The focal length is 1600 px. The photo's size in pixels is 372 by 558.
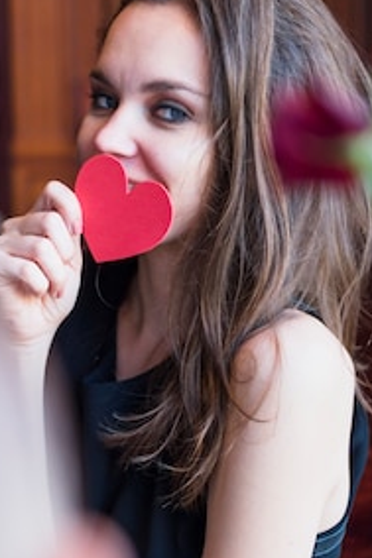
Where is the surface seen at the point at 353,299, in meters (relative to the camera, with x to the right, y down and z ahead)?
(0.16, 0.02, 1.51)

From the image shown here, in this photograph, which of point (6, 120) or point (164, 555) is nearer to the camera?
point (164, 555)

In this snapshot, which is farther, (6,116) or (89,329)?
(6,116)

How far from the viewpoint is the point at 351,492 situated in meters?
1.52

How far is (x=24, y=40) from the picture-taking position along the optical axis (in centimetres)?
237

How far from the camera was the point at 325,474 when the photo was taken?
1344 mm

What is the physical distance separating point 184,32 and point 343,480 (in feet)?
1.38

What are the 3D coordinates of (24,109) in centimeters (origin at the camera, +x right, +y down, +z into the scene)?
(-24, -25, 240)

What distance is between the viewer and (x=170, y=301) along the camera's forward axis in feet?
4.89

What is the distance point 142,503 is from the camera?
57.2 inches

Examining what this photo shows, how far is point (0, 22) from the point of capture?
2418 mm

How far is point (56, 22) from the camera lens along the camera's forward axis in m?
2.36

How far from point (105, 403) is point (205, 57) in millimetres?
337

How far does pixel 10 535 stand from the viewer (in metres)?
0.46

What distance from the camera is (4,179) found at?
2.45m

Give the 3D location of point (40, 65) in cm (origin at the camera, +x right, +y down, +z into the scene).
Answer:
(-22, -32, 238)

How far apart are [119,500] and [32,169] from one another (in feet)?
3.32

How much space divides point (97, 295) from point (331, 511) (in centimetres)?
36

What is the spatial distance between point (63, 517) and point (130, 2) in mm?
480

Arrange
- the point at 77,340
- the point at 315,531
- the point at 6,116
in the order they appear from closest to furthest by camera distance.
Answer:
the point at 315,531, the point at 77,340, the point at 6,116

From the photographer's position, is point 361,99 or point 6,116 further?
point 6,116

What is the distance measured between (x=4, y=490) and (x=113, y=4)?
1954mm

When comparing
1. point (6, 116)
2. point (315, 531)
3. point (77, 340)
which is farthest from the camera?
point (6, 116)
